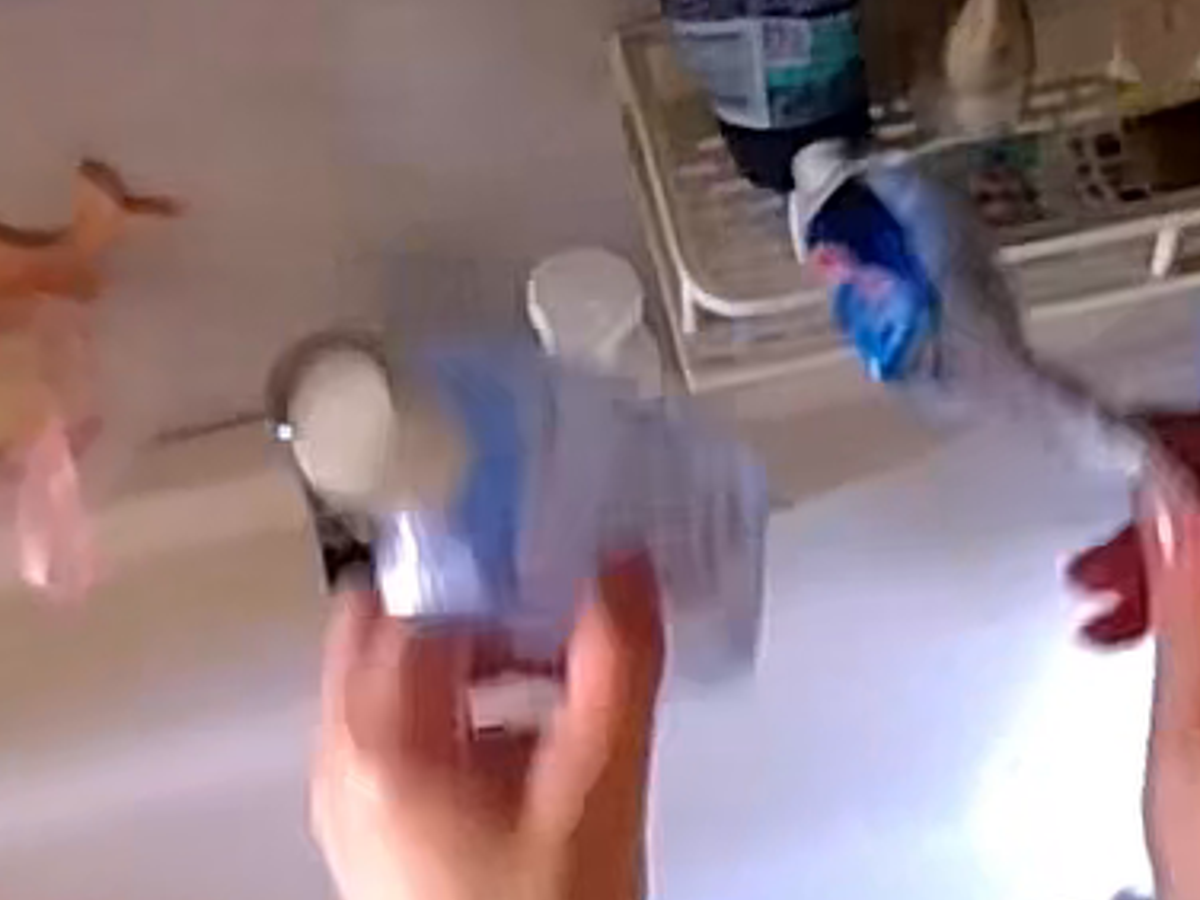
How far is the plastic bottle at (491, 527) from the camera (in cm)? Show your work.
Opposite edges: (277, 435), (763, 483)
Physical span ≈ 11.2 cm
Apparent span = sqrt((763 - 277)^2 + (483 - 435)^2) = 488 px
Focal length ≈ 1900 px
Distance = focal length * physical span / apparent span = 1900 * 11.2 / 488 = 43.6 cm
